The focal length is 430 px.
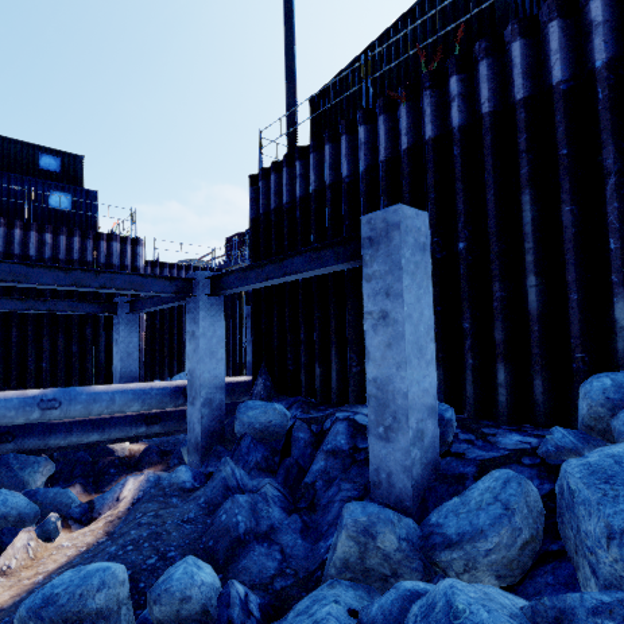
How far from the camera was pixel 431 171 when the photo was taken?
7.83 m

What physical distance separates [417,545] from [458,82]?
7.10 metres

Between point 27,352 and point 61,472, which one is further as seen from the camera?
point 27,352

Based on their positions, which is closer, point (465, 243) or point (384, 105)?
point (465, 243)

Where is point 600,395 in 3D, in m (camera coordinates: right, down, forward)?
(3.19, 0.94, 5.14)

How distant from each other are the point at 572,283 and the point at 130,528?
6935 millimetres

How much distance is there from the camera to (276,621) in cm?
383

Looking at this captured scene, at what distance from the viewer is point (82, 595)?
340 centimetres

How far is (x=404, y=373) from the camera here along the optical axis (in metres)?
5.15

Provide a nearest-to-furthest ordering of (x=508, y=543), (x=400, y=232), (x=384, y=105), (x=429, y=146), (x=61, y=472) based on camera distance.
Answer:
(x=508, y=543), (x=400, y=232), (x=429, y=146), (x=384, y=105), (x=61, y=472)

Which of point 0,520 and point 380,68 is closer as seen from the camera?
point 0,520

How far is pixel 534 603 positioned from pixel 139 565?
424 centimetres

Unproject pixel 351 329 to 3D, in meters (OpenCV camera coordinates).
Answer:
(0.76, 0.37, 9.03)

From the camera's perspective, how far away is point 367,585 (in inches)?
157

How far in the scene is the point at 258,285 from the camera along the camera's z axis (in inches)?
306

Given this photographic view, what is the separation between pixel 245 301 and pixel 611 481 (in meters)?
23.9

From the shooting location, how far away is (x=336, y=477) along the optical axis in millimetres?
6178

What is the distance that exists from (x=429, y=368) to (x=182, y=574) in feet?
11.5

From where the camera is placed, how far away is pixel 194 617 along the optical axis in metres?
3.50

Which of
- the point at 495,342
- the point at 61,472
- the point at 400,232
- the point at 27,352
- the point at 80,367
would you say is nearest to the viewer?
the point at 400,232

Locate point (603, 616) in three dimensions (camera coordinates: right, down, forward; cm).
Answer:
(142, 150, 225)

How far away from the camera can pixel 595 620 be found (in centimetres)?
225

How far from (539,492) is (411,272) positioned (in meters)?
2.70
